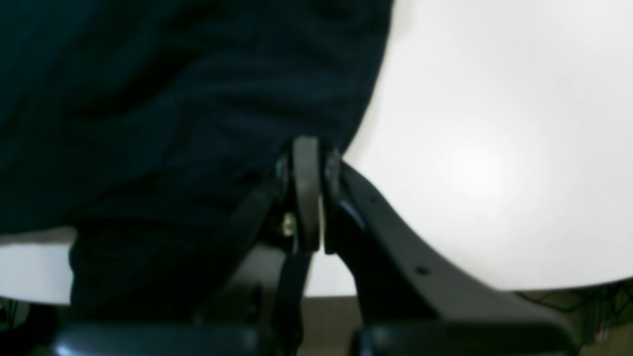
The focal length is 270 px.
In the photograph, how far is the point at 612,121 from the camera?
0.192 meters

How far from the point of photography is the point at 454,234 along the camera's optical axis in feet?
0.658

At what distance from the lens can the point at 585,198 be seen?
192mm

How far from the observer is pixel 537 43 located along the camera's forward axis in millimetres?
199

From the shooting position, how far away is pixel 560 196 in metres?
0.194

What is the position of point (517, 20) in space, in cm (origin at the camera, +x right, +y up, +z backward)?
(14.9, 11.8, -20.1)

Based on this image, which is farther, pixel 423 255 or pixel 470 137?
pixel 470 137

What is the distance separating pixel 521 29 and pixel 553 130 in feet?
0.260

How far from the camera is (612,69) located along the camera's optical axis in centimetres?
19.3

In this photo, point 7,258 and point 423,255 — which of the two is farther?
point 7,258

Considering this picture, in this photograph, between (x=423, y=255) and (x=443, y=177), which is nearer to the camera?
(x=423, y=255)

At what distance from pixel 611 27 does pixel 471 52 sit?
103 millimetres

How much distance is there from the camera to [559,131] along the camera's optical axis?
195 millimetres

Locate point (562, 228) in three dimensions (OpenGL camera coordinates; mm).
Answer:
(176, -36, -193)

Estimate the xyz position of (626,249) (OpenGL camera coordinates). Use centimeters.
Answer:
(22.1, -5.1, -18.9)

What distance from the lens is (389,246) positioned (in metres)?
0.063

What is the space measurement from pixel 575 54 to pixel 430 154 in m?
0.128

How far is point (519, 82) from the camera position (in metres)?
0.199

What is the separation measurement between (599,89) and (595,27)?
0.047 m

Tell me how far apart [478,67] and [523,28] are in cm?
4.4

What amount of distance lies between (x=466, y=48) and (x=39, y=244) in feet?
1.252
